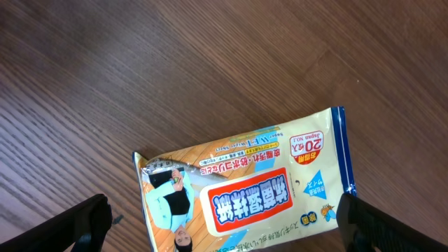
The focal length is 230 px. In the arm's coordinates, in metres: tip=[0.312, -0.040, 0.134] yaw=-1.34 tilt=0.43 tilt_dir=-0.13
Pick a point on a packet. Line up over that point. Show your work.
Packet: at (241, 192)
Spot straight below the gripper: (202, 155)
Error right in the picture: about 0.037 m
Error up in the picture: about -0.034 m
Picture right, in the arm's axes = (cos(yaw), sin(yaw)) = (cos(-1.34), sin(-1.34)) = (0.229, -0.973)
Picture up, in the arm's axes = (-sin(yaw), cos(yaw)) = (0.973, 0.229)
Move = error right * picture right + error up * picture up = 0.037 * (0.229, -0.973) + (-0.034) * (0.973, 0.229) = (-0.025, -0.044) m
New position = tip + move = (0.312, -0.040) + (-0.025, -0.044) = (0.287, -0.084) m
Distance to move = sqrt((-0.025)^2 + (-0.044)^2) = 0.051 m
Lined up to begin with (within 0.02 m)? 0.051 >= 0.02, so no
